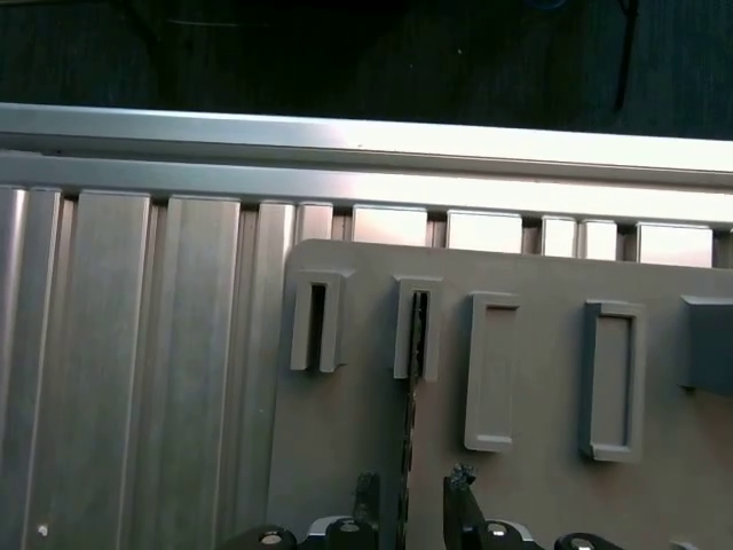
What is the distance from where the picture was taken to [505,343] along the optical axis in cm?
17.4

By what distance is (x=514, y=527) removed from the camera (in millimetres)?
117

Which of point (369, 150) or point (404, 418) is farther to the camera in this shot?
point (369, 150)

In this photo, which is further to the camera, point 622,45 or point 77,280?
point 622,45

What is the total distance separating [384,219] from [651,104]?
111.3 centimetres

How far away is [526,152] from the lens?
189 millimetres

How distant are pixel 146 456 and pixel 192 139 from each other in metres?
0.133

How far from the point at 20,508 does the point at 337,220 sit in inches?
6.99

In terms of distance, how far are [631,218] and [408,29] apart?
0.991 metres

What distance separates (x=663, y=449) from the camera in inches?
7.08

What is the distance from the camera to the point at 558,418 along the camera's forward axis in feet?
0.591

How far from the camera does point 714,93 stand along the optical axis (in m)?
1.024

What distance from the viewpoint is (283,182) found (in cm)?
18.9

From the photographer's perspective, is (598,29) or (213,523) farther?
(598,29)

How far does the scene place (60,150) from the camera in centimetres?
19.2

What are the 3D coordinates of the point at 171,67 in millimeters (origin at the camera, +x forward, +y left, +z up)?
(1028, 443, 490)

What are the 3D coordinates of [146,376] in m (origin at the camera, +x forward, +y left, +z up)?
(0.187, 0.090, -0.039)
